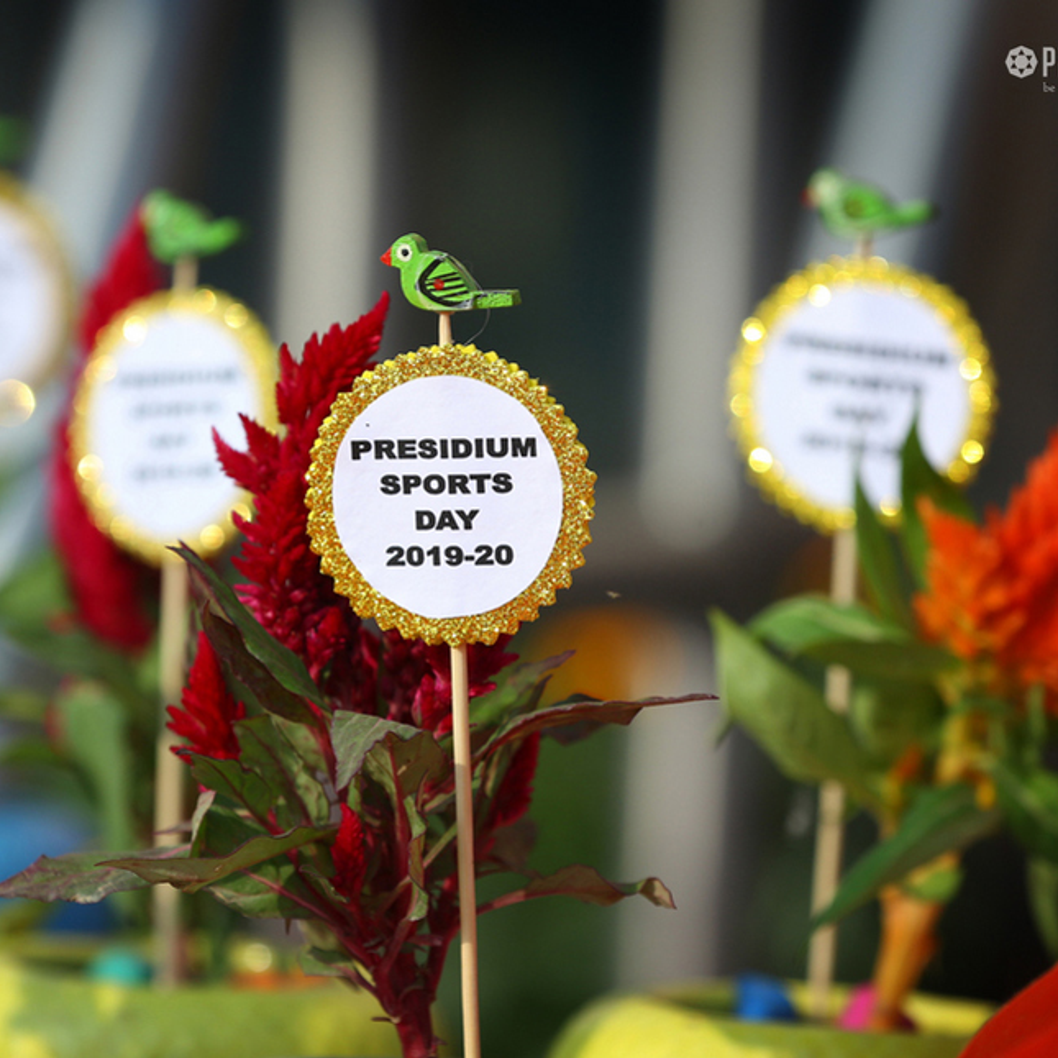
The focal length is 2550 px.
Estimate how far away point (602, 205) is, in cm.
122.7
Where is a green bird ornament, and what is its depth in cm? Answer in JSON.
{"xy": [440, 279], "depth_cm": 59.2}
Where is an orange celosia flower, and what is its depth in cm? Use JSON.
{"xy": [1042, 566], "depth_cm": 70.9}
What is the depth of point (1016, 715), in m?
0.73
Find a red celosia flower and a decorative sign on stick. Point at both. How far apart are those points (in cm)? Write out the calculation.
Red celosia flower: at (68, 507), depth ≈ 85.3 cm
Decorative sign on stick: at (448, 522), depth ≈ 58.4 cm
Offset across the image ≈ 12.1 cm
Depth offset = 85.3 − 58.4 = 26.9 cm
Distance = √(offset across the image² + depth offset²) = √(12.1² + 26.9²) = 29.5 cm
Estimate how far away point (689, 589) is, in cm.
114.0
